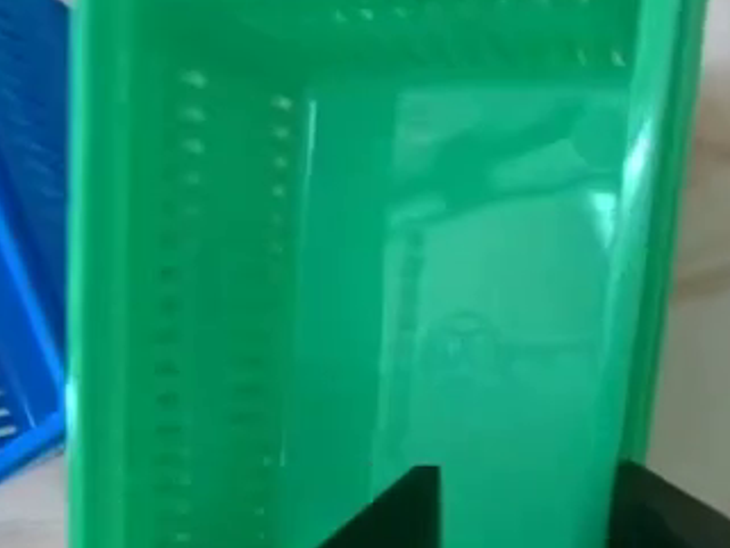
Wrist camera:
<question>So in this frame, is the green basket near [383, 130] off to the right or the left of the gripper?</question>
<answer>Left.</answer>
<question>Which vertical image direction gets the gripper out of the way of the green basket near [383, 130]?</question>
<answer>Down.</answer>
